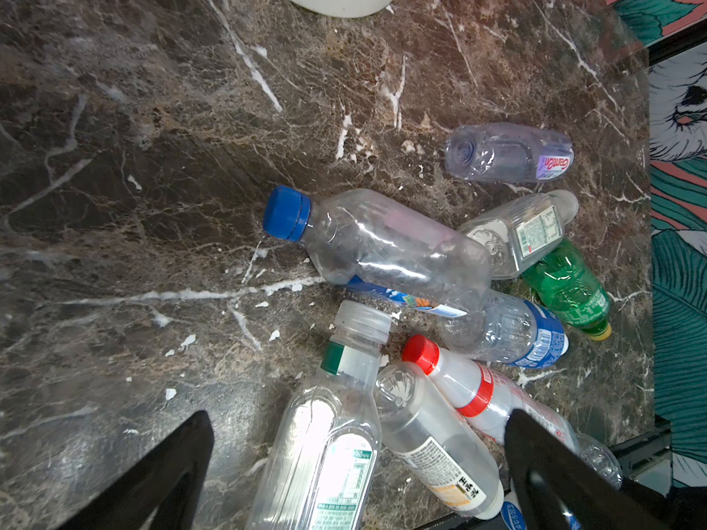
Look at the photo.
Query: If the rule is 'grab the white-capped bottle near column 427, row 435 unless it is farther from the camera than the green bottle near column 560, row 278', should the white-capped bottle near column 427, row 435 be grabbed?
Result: yes
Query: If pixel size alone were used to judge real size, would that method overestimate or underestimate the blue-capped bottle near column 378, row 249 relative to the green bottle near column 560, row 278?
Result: overestimate
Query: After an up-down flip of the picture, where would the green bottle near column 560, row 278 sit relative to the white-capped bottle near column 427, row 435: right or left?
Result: right
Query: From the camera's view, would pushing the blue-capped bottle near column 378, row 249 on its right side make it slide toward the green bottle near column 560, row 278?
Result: no
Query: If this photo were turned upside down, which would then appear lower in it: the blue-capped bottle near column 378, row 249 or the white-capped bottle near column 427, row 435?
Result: the blue-capped bottle
